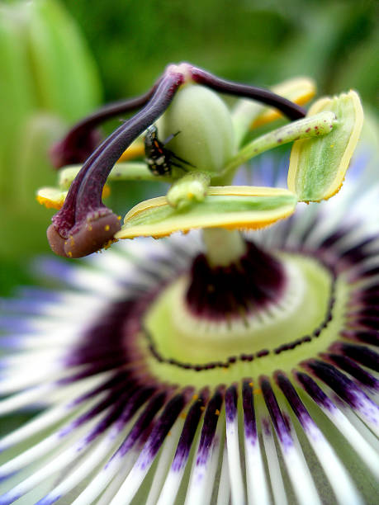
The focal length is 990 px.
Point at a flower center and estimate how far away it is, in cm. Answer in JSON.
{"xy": [243, 320], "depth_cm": 7.9}
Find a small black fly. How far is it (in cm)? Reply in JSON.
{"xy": [161, 153], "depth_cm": 7.2}
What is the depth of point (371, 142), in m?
0.099
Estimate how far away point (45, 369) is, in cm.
8.6
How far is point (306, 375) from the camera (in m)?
0.072
